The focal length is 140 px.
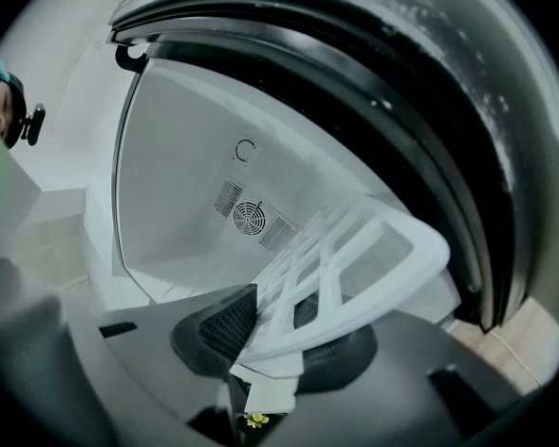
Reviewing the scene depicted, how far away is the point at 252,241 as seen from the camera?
343mm

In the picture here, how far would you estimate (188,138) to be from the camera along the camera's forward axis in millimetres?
168

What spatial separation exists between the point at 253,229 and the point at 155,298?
0.261 meters

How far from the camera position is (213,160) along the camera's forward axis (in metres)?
0.259

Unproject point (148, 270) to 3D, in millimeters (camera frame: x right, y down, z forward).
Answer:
(-283, 104, 234)

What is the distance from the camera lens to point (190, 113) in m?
0.141

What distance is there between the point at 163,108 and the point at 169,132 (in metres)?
0.034

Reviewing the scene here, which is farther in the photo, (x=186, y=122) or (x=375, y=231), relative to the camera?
(x=186, y=122)

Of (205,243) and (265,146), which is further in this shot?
(205,243)

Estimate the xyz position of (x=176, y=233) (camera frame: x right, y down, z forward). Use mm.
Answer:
(-252, 26, 303)

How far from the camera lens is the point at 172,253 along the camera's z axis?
0.299 m

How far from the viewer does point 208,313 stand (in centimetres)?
6.2

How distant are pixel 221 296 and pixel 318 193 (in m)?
0.246

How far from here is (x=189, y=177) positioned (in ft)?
0.770

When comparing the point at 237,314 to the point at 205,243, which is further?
the point at 205,243

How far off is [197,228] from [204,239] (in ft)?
0.114

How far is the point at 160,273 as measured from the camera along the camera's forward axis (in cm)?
24.9
